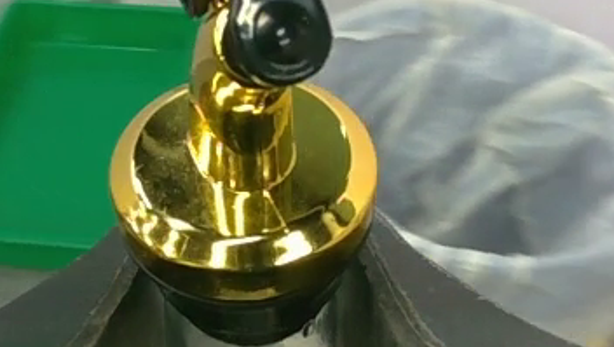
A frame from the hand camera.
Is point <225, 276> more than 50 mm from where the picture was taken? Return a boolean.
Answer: true
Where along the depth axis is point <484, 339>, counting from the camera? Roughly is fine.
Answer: I'd say 78 mm.
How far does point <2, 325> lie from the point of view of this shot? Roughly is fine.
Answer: It's roughly 82 mm from the lens.
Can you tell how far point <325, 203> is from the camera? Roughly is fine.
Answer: Roughly 100 mm from the viewpoint.
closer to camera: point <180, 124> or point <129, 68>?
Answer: Point <180, 124>.
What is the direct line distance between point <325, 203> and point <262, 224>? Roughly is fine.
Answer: 9 mm
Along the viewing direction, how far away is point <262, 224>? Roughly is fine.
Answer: Maybe 97 mm.
